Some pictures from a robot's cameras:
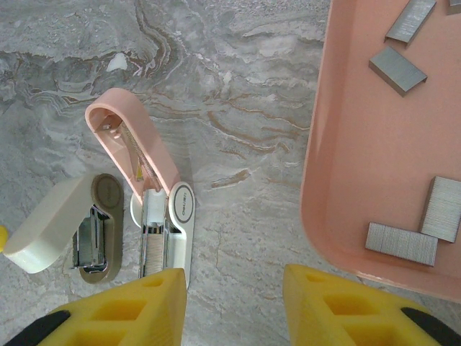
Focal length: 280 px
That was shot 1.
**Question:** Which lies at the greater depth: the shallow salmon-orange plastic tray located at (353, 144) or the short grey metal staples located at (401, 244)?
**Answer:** shallow salmon-orange plastic tray

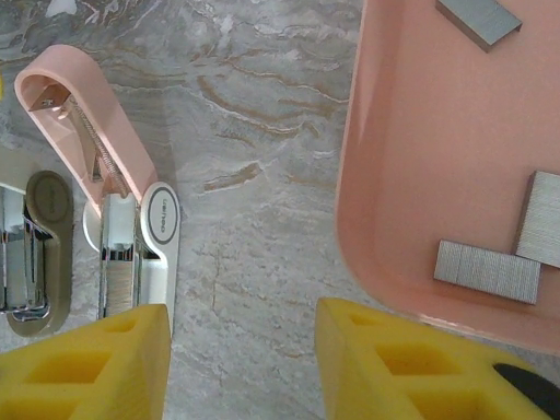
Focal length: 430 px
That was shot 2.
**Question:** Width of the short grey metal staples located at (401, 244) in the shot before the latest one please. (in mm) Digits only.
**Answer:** 12

